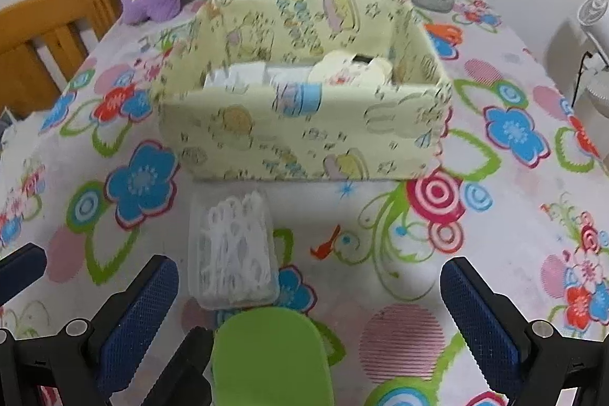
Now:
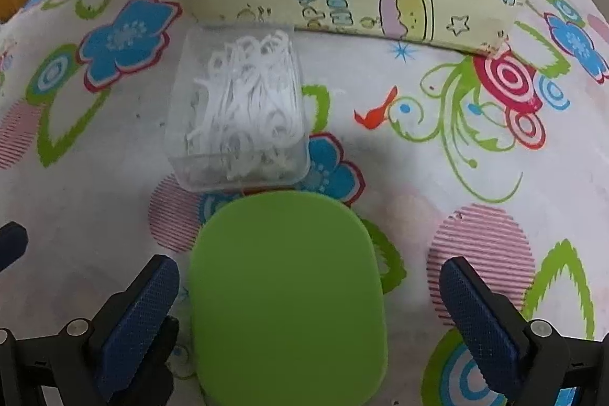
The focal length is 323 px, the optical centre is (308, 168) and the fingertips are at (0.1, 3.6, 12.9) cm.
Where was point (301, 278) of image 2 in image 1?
[278, 359]
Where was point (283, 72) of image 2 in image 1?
[257, 230]
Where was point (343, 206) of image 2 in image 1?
[301, 315]
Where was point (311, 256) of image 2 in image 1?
[283, 346]
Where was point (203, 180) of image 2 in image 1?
[215, 303]
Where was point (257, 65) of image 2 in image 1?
[240, 223]
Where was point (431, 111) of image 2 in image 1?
[365, 240]
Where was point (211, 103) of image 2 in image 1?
[213, 250]
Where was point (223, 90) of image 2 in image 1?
[220, 241]
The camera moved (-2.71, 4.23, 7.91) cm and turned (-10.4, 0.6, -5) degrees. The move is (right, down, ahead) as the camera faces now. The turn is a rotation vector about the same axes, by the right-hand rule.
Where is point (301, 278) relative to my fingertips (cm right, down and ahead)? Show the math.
In image 1: (278, 359)
Lens distortion: too large to triangulate
Depth by eye ≈ 11.4 cm
Right of the camera = (x - centre x) * depth / focal length = (301 - 308) * 11.4 / 323 = -0.2 cm
Down from the camera = (y - centre y) * depth / focal length = (278 - 168) * 11.4 / 323 = 3.9 cm
Offset = (right, down, depth) - fingertips = (-0.2, 3.9, 11.4) - (0.1, 3.6, 12.9) = (-0.3, 0.3, -1.5) cm
Is that point where the fingertips would close? yes
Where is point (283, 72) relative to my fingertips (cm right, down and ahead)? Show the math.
In image 1: (257, 230)
Lens distortion: small
Without the rotation = (257, 230) rotated by (10.4, -0.6, 5) degrees = (252, 166)
Parallax in y = 166 - 72 = 94 px
Pixels from centre = 166 - 168 = -2 px
Depth = (focal length * move down - pixels from centre * move ahead) / parallax = (323 * 4.23 - (-2) * 7.91) / 94 = (1366.29 - (-15.82)) / 94 = 1382.11 / 94 = 14.7 cm
Right of the camera = (x - centre x) * depth / focal length = (283 - 308) * 14.7 / 323 = -1.1 cm
Down from the camera = (y - centre y) * depth / focal length = (72 - 168) * 14.7 / 323 = -4.4 cm
Offset = (right, down, depth) - fingertips = (-1.1, -4.4, 14.7) - (0.1, 3.6, 12.9) = (-1.2, -8.0, 1.8) cm
Is that point where the fingertips would close? no
